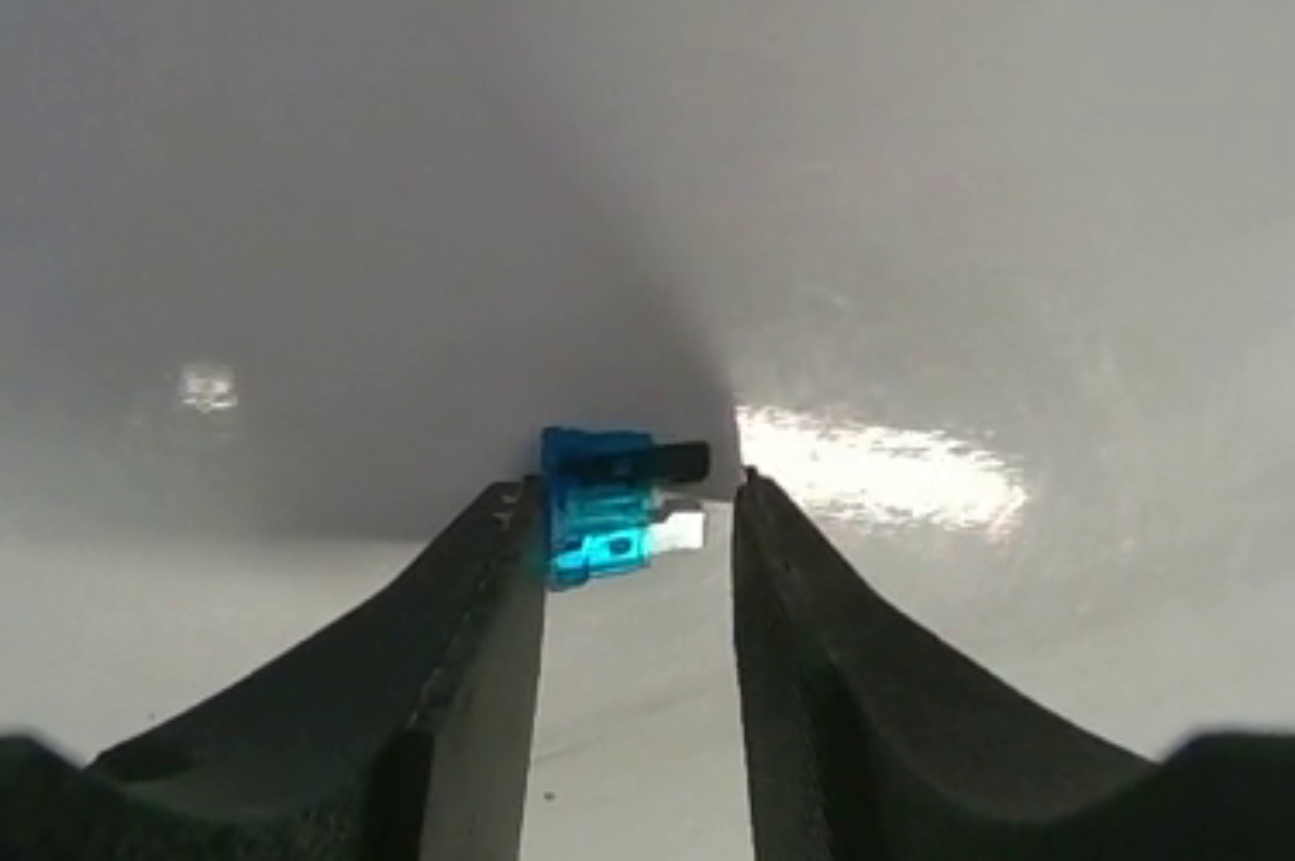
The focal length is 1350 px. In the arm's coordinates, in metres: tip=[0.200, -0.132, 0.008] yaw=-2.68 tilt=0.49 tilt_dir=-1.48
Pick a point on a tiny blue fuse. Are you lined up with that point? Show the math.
Tiny blue fuse: pixel (611, 480)
Where the gripper would land: (581, 490)
Offset right in the picture: about 0.003 m
Offset up in the picture: about 0.001 m
Picture right, in the arm's axes = (cos(yaw), sin(yaw)) = (cos(-2.68), sin(-2.68)) = (-0.895, -0.445)
Picture up, in the arm's axes = (-sin(yaw), cos(yaw)) = (0.445, -0.895)
Move = offset right * picture right + offset up * picture up = 0.003 * (-0.895, -0.445) + 0.001 * (0.445, -0.895) = (-0.002, -0.002) m
New position = tip + move = (0.200, -0.132) + (-0.002, -0.002) = (0.198, -0.134) m
Distance to move = sqrt((-0.002)^2 + (-0.002)^2) = 0.003 m
Lined up (within 0.02 m)? 0.003 < 0.02, so yes
